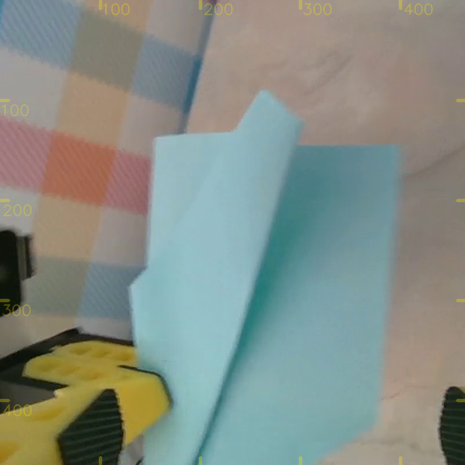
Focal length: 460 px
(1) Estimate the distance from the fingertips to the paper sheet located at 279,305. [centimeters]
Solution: 7.3 centimeters
